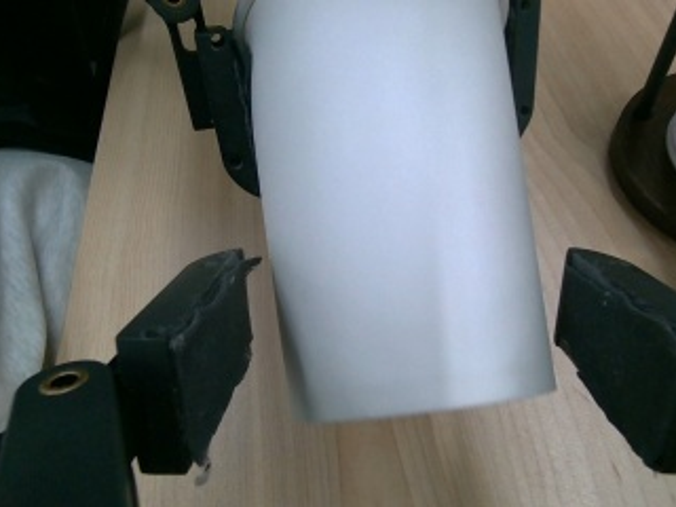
Could you figure out which of the point at (423, 307) and the point at (626, 127) is farther away?
The point at (626, 127).

I'd like the distance from the camera to the point at (598, 315). In millimeters, please.
~78 millimeters.

What is the distance between the camera and the point at (153, 446) (millimeters)?
~69 millimeters.

Verify: the point at (501, 140) has smaller depth from the camera than the point at (670, 176).
Yep.

Where along the depth axis is the point at (596, 123), counting from the camera (millimeters)?
~220 millimeters.

what's the real distance the point at (598, 315) to the point at (670, 176)
In millimeters, please.
~149 millimeters.

